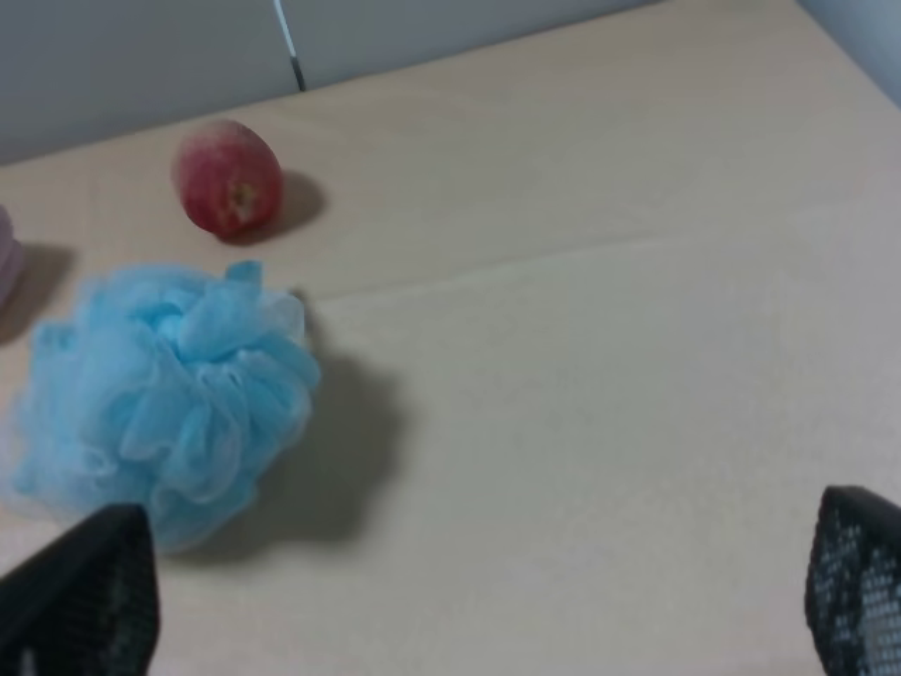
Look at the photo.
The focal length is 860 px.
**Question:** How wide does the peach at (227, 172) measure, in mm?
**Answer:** Around 64 mm across.

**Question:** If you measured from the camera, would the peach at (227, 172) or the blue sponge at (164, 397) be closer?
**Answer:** The blue sponge is nearer the lens.

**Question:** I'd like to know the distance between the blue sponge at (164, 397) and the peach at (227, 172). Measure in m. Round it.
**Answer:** Best guess: 0.21 m.

